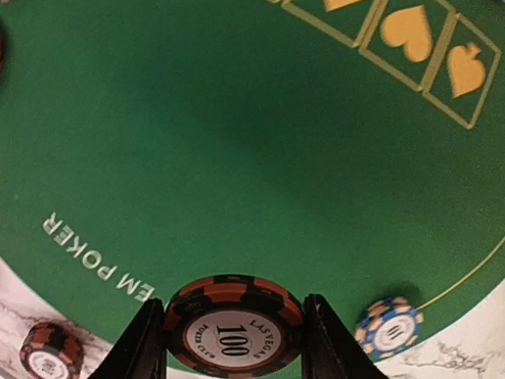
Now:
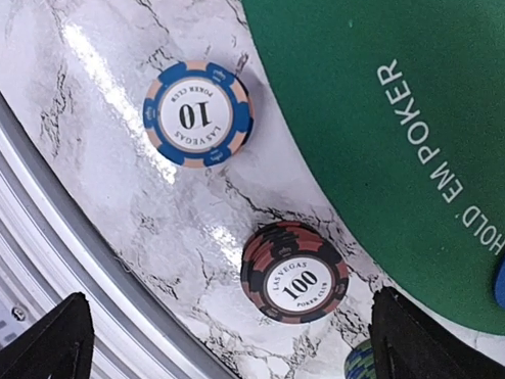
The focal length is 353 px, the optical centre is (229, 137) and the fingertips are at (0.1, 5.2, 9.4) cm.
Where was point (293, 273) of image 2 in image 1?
[40, 360]
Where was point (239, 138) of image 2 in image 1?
out of view
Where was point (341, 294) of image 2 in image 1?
[75, 371]
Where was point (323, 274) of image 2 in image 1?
[56, 360]
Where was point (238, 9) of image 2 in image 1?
out of view
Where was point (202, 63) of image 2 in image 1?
out of view
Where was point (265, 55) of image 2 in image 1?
out of view
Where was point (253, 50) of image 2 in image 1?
out of view
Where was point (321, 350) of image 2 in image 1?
out of view
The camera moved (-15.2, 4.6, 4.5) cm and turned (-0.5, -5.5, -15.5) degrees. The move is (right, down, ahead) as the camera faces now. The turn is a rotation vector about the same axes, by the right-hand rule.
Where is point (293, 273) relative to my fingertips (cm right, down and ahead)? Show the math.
Match in image 1: (40, 360)
Lens distortion: too large to triangulate
Depth by eye: about 12.7 cm
Right of the camera: about 2.4 cm
Down from the camera: about 5.2 cm
Offset = (right, down, depth) - fingertips = (2.4, 5.2, 12.7) - (0.1, 5.2, 9.4) = (2.3, 0.0, 3.3) cm
Is that point where the fingertips would close? no
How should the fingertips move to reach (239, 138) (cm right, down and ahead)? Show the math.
Match in image 1: out of view, so can't triangulate
Depth by eye: about 12.8 cm
Right of the camera = (x - centre x) * depth / focal length = (239 - 229) * 12.8 / 353 = 0.4 cm
Down from the camera = (y - centre y) * depth / focal length = (138 - 137) * 12.8 / 353 = 0.0 cm
Offset = (right, down, depth) - fingertips = (0.4, 0.0, 12.8) - (0.1, 5.2, 9.4) = (0.3, -5.2, 3.4) cm
Is that point where the fingertips would close? no
